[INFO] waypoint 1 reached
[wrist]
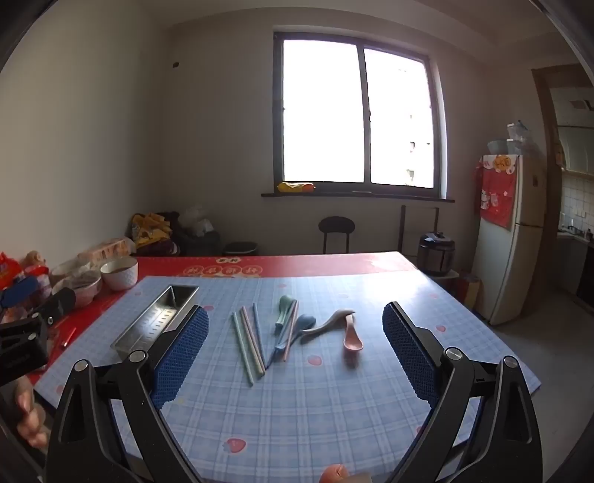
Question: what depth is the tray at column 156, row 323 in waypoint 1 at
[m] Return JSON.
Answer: {"estimate_m": 0.45}

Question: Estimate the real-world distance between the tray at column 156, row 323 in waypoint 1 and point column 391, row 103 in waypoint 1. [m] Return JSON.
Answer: {"estimate_m": 2.05}

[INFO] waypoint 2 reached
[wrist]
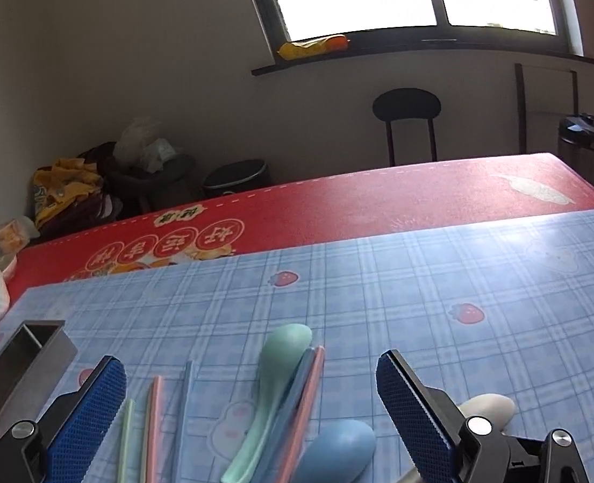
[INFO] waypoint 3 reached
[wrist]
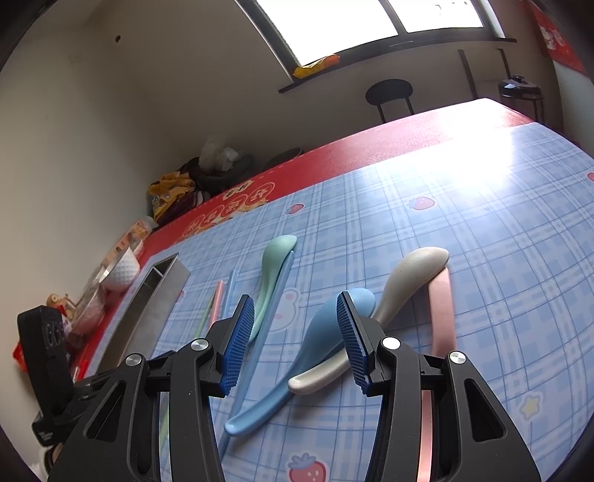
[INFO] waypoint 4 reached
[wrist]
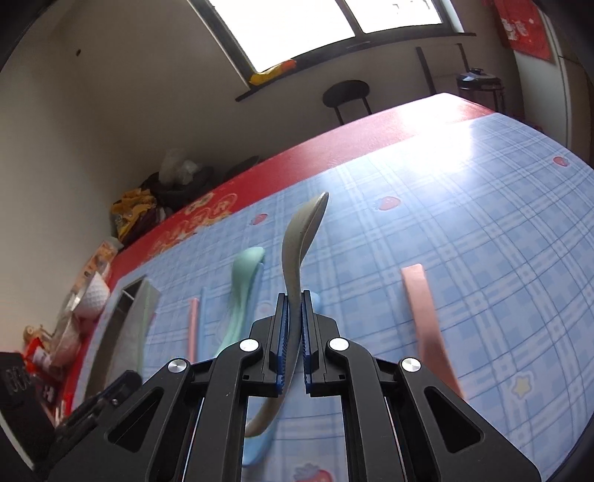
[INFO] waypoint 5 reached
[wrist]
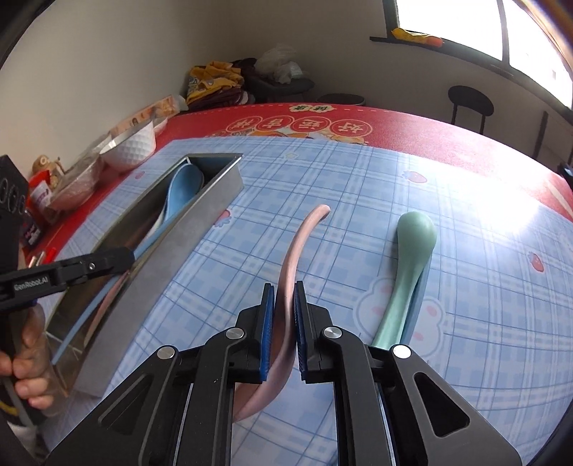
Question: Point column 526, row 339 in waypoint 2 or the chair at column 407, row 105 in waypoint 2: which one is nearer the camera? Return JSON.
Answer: {"estimate": "point column 526, row 339 in waypoint 2"}

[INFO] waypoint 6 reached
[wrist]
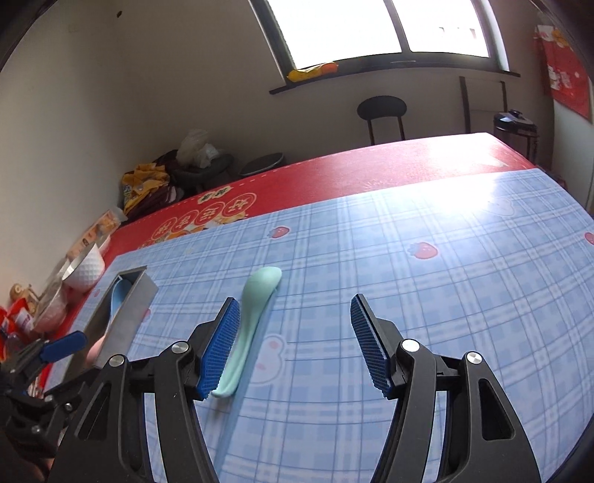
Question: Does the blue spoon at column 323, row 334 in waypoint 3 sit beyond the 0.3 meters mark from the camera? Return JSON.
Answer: {"estimate": false}

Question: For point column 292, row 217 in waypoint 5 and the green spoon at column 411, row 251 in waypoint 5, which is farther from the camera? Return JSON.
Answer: {"estimate": "point column 292, row 217 in waypoint 5"}

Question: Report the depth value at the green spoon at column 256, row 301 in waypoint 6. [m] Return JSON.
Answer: {"estimate_m": 0.20}

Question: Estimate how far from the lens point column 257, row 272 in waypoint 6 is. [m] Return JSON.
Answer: {"estimate_m": 0.23}

